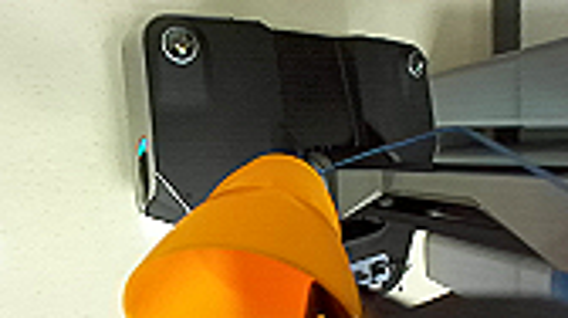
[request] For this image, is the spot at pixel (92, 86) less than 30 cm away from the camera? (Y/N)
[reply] N
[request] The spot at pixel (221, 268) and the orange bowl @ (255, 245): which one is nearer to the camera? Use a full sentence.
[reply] For the spot at pixel (221, 268) versus the orange bowl @ (255, 245), closer to the camera is the orange bowl @ (255, 245).
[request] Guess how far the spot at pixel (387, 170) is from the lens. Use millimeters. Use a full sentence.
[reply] The camera is separated from the spot at pixel (387, 170) by 407 mm.
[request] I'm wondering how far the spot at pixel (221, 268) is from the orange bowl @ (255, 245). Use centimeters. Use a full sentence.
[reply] distance from the orange bowl @ (255, 245) to the spot at pixel (221, 268) is roughly 6.9 cm
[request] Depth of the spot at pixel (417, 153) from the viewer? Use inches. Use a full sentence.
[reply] The distance between the lens and the spot at pixel (417, 153) is 27.9 in.
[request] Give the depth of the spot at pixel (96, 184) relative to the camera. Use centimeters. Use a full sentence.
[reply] In this image, the depth of the spot at pixel (96, 184) is roughly 69.0 cm.
